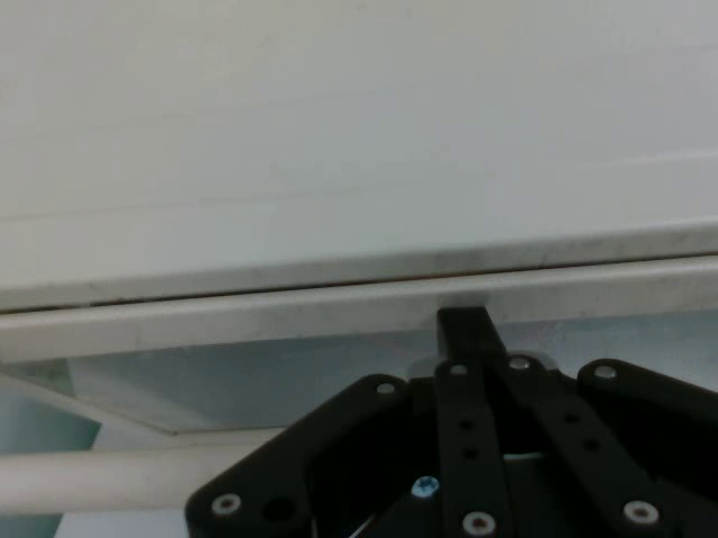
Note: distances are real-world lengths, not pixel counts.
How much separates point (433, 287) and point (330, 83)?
79mm

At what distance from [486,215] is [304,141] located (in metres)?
0.062

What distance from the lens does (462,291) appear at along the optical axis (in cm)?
18.8

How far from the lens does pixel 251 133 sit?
0.703ft

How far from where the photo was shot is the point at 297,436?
0.125 m

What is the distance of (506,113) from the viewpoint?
0.651 feet

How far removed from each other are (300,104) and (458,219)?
6.9 cm

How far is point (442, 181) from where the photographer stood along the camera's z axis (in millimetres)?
190

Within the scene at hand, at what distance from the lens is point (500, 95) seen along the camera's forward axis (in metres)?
0.203

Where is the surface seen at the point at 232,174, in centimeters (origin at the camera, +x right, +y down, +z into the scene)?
(-3.9, -2.9, 20.7)

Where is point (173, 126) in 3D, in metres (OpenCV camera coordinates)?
(-0.061, -0.047, 0.224)

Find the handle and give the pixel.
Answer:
(101, 476)

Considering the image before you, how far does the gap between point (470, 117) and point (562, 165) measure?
3.2 cm

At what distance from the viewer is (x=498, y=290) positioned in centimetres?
18.6

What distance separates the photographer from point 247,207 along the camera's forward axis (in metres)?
0.198
